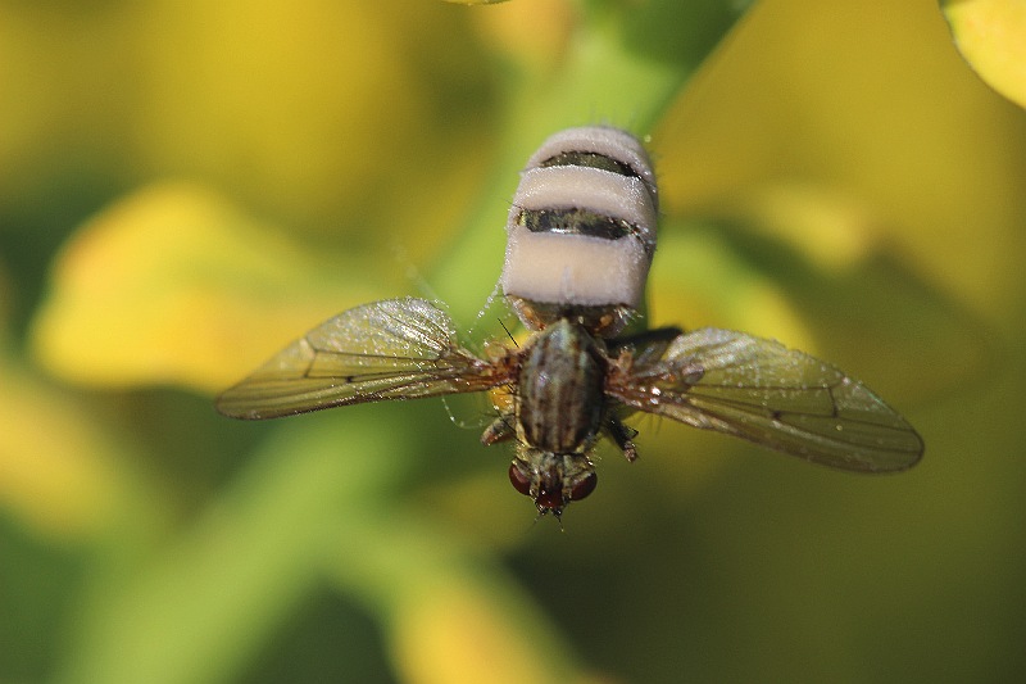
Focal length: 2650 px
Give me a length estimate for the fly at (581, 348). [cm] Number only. 1.5
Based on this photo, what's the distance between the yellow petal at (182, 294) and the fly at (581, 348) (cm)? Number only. 1.0
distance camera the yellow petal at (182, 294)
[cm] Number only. 6.4
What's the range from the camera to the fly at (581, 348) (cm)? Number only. 6.1
